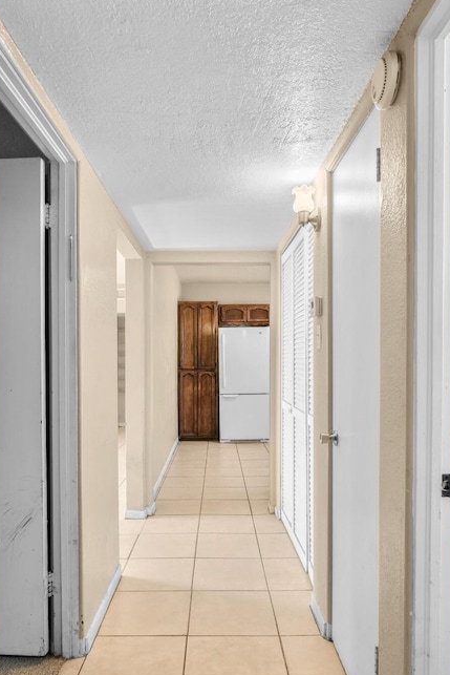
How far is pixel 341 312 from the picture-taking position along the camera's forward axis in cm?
222

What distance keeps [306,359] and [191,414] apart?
5.21 m

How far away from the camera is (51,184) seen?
2.30 metres

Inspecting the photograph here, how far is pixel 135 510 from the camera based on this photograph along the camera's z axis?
4.17 meters

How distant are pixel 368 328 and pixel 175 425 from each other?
611 centimetres

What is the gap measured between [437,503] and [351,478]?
27.7 inches

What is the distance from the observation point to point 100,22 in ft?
4.96

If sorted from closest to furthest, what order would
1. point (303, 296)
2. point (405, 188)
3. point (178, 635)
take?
point (405, 188), point (178, 635), point (303, 296)

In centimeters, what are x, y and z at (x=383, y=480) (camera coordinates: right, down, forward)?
(46, 42, 156)

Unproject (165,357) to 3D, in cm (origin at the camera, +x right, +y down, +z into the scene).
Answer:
(-69, 25, 634)

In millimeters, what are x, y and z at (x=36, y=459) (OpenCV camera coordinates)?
(-779, 505, 2218)

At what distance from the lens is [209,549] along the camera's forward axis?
11.3 ft

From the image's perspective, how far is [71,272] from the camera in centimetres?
229

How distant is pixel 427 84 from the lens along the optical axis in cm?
139

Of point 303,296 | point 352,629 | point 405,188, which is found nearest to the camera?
point 405,188

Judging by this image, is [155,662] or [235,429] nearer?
[155,662]

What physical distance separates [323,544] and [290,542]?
1.27 meters

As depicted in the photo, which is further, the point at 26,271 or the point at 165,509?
the point at 165,509

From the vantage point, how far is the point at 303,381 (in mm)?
3222

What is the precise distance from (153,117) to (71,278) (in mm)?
699

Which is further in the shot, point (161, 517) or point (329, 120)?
point (161, 517)

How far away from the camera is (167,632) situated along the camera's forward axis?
2344 millimetres

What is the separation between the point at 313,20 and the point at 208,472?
16.2 feet
